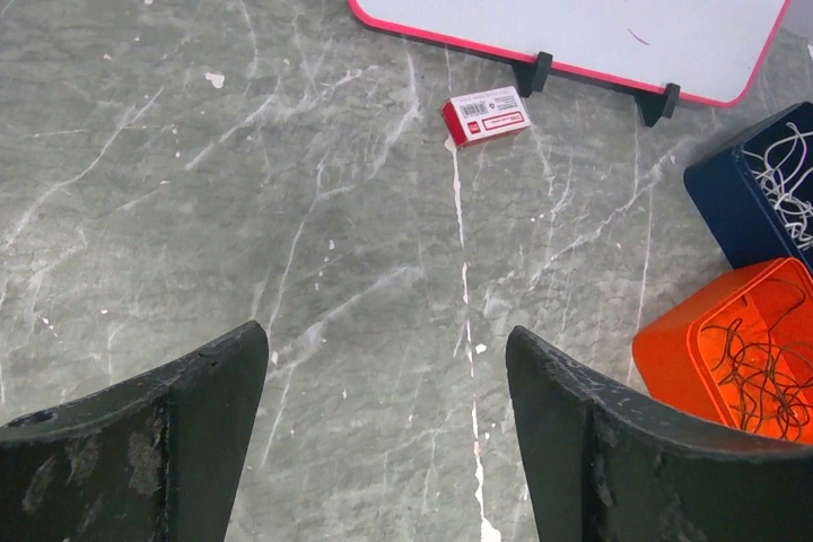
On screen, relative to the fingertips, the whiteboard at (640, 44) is higher.
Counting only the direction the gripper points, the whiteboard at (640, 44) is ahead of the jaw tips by 359 mm.
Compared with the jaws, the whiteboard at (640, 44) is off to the right.
